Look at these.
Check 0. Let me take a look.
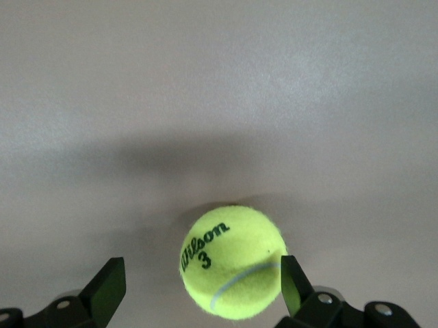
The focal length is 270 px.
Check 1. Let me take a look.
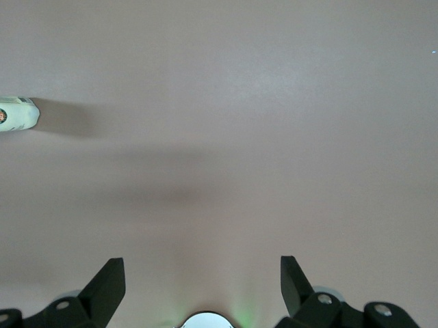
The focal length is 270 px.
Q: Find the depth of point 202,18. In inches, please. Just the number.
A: 22.2
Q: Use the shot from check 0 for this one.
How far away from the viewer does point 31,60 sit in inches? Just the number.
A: 7.2
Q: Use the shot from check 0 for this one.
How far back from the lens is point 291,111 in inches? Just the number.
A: 7.3
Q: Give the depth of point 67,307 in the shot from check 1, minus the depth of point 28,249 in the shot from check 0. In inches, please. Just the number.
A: -4.2
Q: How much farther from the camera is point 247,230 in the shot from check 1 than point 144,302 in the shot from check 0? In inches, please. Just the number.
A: 18.0
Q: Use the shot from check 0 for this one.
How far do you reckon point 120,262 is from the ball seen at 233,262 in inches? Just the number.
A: 2.4
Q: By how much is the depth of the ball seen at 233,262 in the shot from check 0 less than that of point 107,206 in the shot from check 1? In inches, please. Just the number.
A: 19.9
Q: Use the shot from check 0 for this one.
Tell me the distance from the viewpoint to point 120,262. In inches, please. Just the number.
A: 5.7
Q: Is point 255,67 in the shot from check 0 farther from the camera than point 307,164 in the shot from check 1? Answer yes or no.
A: No
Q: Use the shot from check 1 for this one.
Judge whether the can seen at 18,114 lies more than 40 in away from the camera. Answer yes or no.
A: No
